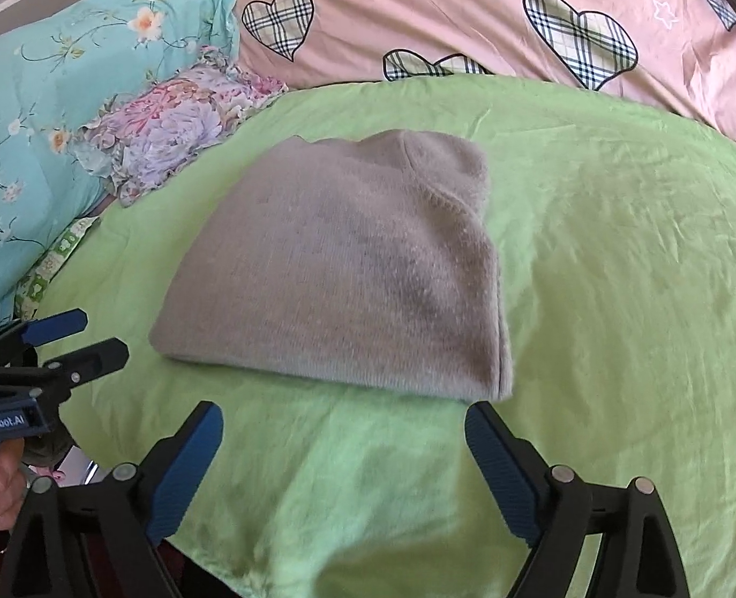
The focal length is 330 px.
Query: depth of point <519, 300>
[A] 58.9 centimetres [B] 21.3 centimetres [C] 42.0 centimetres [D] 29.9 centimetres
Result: [B] 21.3 centimetres
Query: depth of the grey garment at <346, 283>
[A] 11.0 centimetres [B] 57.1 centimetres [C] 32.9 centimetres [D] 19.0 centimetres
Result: [D] 19.0 centimetres
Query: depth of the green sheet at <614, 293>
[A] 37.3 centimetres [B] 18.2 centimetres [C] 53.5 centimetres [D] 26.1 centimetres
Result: [B] 18.2 centimetres
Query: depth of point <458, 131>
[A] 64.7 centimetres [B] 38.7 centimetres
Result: [B] 38.7 centimetres
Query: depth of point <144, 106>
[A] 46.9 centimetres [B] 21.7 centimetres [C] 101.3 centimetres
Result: [A] 46.9 centimetres
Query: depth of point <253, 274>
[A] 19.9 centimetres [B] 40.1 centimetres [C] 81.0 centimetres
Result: [A] 19.9 centimetres
